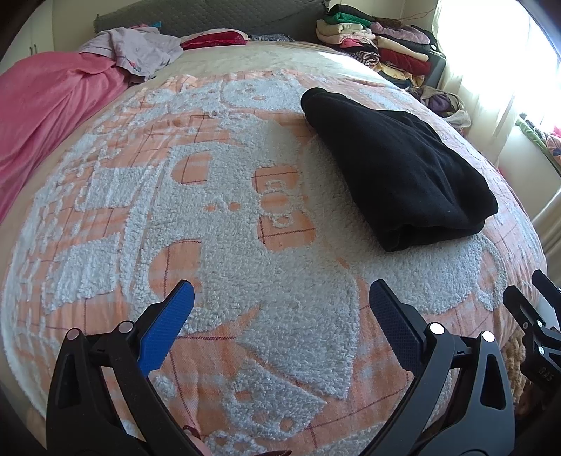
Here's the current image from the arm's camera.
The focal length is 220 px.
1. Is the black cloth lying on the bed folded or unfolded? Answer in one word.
Folded
2. Range to pixel x=121, y=118?
Approx. 308 mm
3. I want to know how far the blanket located at x=210, y=246 is from the camera.
Approx. 165 mm
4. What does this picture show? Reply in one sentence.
Black robotic grippers reach over a bed with a patterned orange and white cover, on which a black piece of cloth lies, with a pile of clothes and other fabrics in the background.
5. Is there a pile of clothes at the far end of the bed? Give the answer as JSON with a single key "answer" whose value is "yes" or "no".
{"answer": "yes"}
